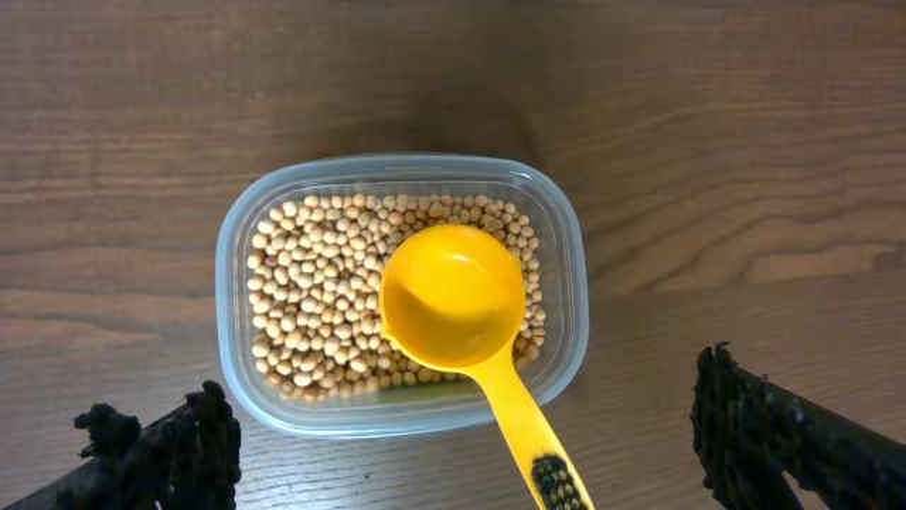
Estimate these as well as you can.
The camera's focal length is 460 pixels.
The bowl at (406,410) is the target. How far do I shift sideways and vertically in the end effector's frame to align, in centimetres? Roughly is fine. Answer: Left 2 cm / down 8 cm.
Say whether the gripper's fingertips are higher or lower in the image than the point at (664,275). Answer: Lower.
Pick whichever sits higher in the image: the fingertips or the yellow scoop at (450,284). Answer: The yellow scoop at (450,284).
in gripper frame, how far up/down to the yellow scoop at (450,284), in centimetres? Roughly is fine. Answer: Down 3 cm.
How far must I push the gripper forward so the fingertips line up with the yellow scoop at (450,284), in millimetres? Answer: Around 115 mm.
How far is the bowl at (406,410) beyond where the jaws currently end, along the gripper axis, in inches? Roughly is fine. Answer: Around 3 in.
